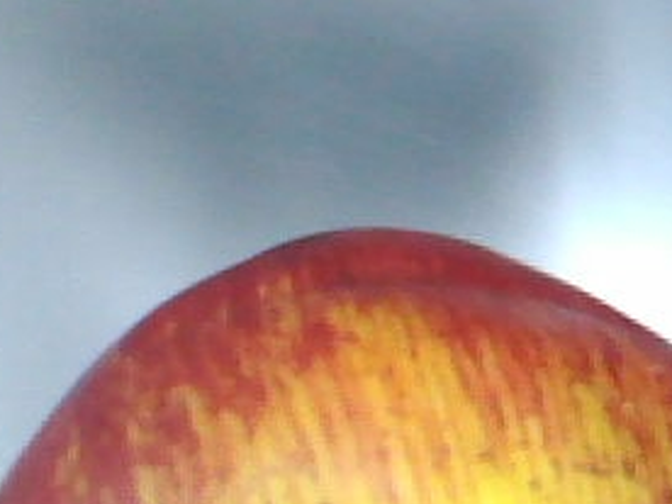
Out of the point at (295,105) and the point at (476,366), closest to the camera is the point at (476,366).
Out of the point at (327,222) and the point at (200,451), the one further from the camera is the point at (327,222).
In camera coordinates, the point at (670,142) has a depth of 208 mm.
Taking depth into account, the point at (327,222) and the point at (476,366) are 125 mm apart.
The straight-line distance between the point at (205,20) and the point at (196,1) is 4 mm.
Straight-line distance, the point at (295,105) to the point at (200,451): 127 mm.
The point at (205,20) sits 207 mm from the camera.
